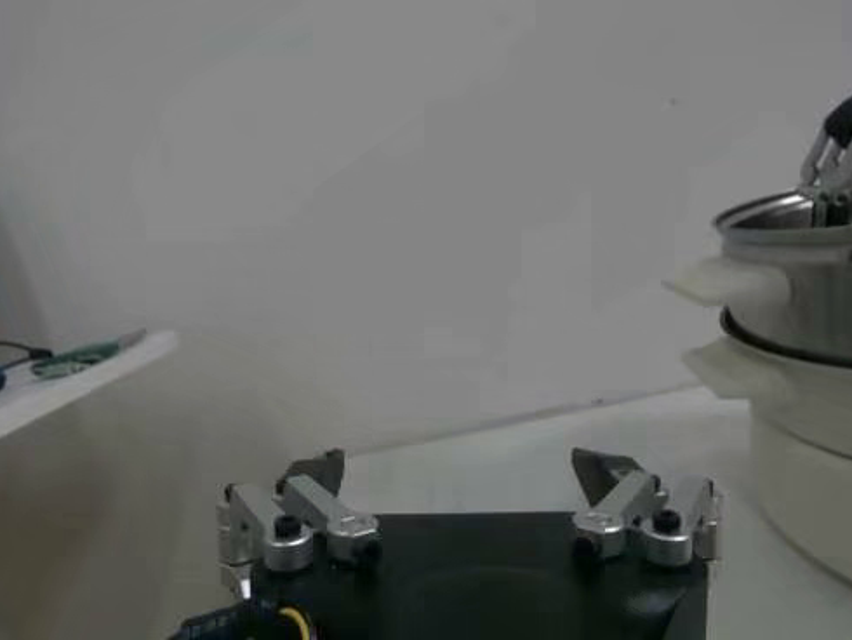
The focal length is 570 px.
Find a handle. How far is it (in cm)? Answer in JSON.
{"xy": [720, 282], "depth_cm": 33.3}
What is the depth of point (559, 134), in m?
0.626
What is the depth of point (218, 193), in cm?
66.0
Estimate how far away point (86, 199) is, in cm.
66.9
